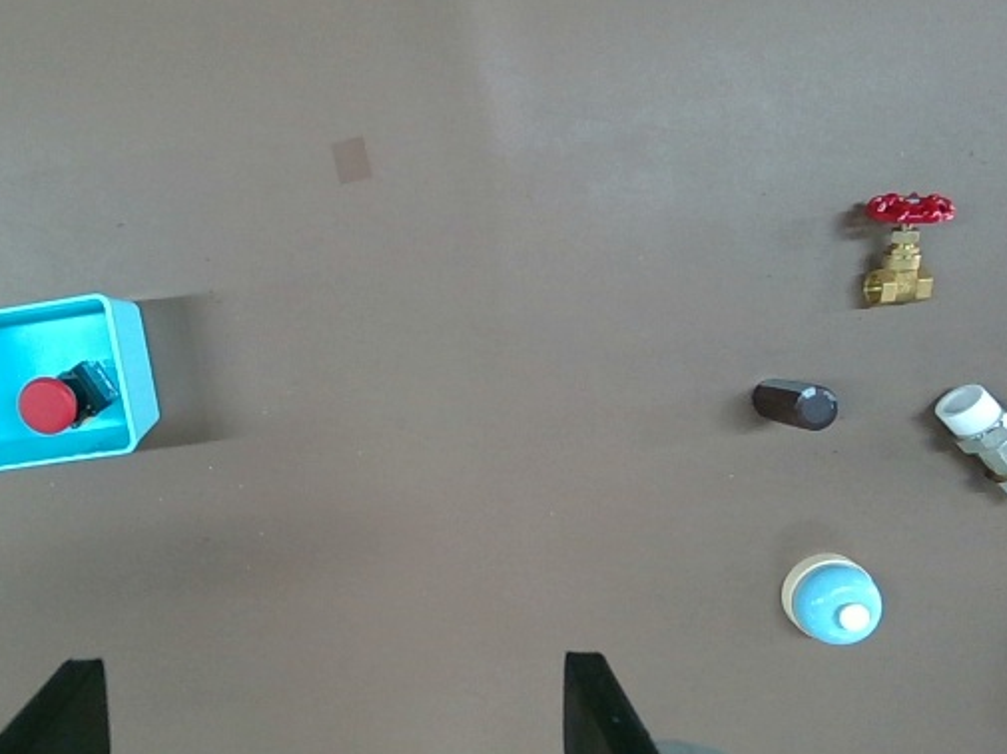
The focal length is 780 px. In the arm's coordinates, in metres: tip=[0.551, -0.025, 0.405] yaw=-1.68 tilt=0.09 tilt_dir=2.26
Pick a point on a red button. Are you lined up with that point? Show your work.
Red button: pixel (50, 405)
Where the gripper would land: (411, 380)
Offset right in the picture ≈ -0.235 m
Offset up in the picture ≈ -0.003 m
Picture right, in the arm's axes = (cos(yaw), sin(yaw)) = (cos(-1.68), sin(-1.68)) = (-0.109, -0.994)
Picture up, in the arm's axes = (-sin(yaw), cos(yaw)) = (0.994, -0.109)
Move = offset right × picture right + offset up × picture up = -0.235 × (-0.109, -0.994) + (-0.003) × (0.994, -0.109) = (0.023, 0.234) m
Goal = tip + move = (0.551, -0.025) + (0.023, 0.234) = (0.574, 0.209) m
Distance to move = √(0.023² + 0.234²) = 0.235 m
Lined up (within 0.02 m)? 0.235 ≥ 0.02, so no
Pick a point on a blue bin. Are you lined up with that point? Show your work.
Blue bin: pixel (134, 381)
Where the gripper would land: (411, 380)
Offset right in the picture ≈ -0.192 m
Offset up in the picture ≈ 0.007 m
Picture right, in the arm's axes = (cos(yaw), sin(yaw)) = (cos(-1.68), sin(-1.68)) = (-0.109, -0.994)
Picture up, in the arm's axes = (-sin(yaw), cos(yaw)) = (0.994, -0.109)
Move = offset right × picture right + offset up × picture up = -0.192 × (-0.109, -0.994) + 0.007 × (0.994, -0.109) = (0.028, 0.190) m
Goal = tip + move = (0.551, -0.025) + (0.028, 0.190) = (0.579, 0.165) m
Distance to move = √(0.028² + 0.190²) = 0.192 m
Lined up (within 0.02 m)? 0.192 ≥ 0.02, so no
